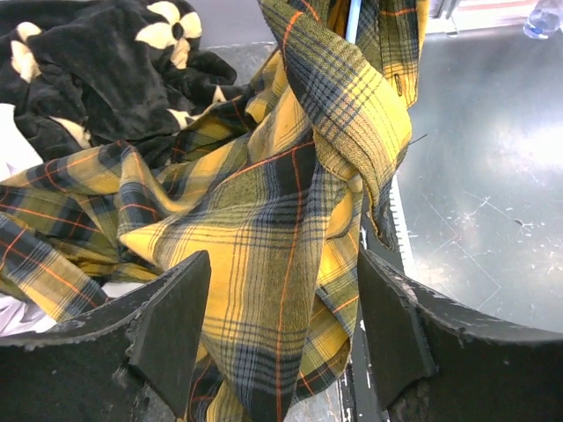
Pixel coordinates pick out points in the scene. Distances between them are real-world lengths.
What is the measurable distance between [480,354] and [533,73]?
768mm

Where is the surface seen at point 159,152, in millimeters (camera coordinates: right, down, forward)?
(-199, -91, 535)

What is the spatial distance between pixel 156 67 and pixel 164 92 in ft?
0.135

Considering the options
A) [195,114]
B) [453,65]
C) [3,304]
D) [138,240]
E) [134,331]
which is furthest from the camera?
[453,65]

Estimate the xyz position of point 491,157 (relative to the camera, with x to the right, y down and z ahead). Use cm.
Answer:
(33.9, -8.7, 56.3)

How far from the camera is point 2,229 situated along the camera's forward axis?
37.9cm

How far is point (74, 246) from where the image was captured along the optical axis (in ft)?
1.550

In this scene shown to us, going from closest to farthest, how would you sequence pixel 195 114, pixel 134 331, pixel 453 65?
1. pixel 134 331
2. pixel 195 114
3. pixel 453 65

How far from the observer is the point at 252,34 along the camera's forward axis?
28.14 inches

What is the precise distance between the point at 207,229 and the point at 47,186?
1.181ft

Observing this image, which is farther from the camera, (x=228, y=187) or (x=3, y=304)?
(x=3, y=304)

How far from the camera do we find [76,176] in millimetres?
394

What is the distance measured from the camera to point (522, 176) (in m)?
0.547

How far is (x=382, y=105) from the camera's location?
0.424 feet

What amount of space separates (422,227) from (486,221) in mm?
97

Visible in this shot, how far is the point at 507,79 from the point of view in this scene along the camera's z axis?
2.052ft

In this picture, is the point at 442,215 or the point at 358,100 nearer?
the point at 358,100

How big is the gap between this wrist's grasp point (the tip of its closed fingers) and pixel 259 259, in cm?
1.5

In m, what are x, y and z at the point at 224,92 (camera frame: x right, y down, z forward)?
(-0.101, -0.192, 0.558)

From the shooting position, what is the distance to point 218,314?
165 millimetres

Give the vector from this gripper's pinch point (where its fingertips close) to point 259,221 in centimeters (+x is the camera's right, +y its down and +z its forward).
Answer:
(-1.0, -1.4, 1.4)

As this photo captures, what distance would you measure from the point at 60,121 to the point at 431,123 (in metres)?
0.591

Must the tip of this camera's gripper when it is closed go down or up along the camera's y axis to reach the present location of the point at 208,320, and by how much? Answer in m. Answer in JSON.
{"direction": "down", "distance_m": 0.034}

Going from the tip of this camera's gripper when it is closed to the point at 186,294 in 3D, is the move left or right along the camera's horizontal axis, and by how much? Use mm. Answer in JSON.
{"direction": "left", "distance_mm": 30}

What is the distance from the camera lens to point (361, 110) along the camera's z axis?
0.413ft

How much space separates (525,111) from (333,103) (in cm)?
63.3
